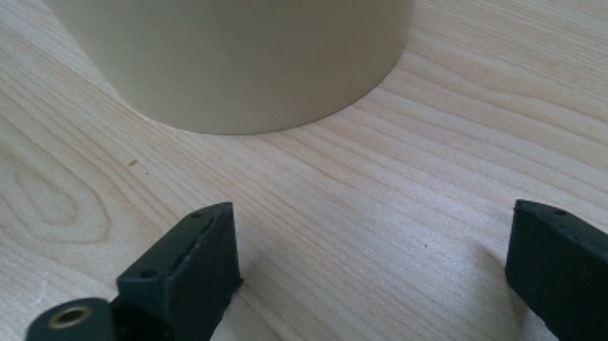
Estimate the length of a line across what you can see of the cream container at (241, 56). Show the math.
True size ≈ 10.4 cm
Edges: (98, 67), (393, 67)
Apparent size = 393 - 98 = 295 px
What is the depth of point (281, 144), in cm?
12.6
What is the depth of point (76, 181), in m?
0.118
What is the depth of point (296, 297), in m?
0.099
